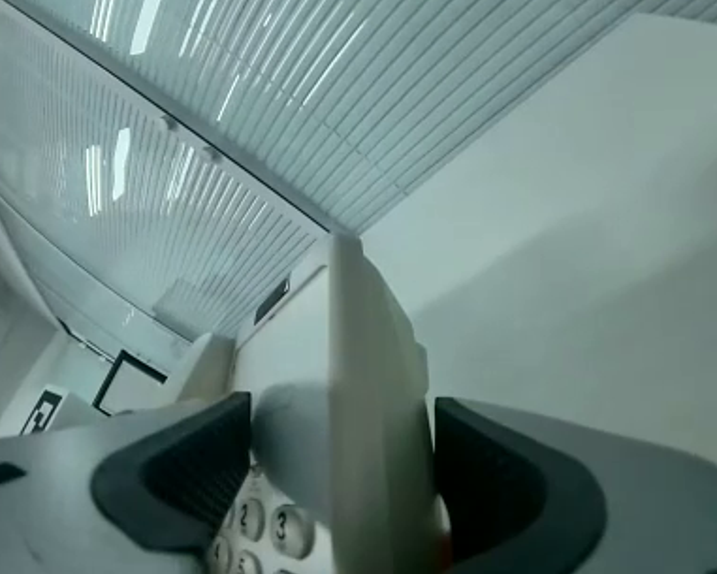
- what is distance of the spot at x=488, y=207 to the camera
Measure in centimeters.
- 28 centimeters.
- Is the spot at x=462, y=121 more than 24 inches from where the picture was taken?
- No.
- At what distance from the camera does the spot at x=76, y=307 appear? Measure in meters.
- 1.59 meters.
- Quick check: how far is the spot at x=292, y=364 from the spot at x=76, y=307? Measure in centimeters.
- 257 centimeters.
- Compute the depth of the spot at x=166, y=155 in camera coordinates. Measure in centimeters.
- 48 centimeters.
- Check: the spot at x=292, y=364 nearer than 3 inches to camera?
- No.
